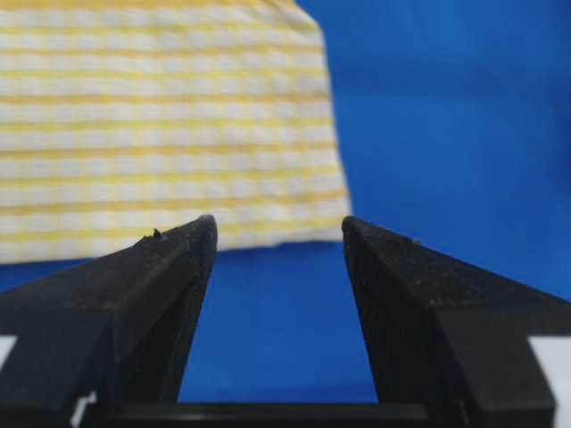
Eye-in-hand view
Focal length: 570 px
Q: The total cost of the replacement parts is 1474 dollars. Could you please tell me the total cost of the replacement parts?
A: The replacement parts cost 1474 dollars in total.
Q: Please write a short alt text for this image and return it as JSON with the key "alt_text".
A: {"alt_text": "Dark gripper jaws above a blue surface with a yellow and white striped cloth"}
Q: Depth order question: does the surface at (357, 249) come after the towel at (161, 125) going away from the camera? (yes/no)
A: no
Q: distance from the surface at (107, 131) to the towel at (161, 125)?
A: 0.026 metres
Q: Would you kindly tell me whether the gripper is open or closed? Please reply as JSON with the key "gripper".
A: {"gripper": "open"}
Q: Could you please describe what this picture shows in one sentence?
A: A striped white and yellow cloth lies flat on a blue surface, with the two dark jaws of a gripper in the foreground.
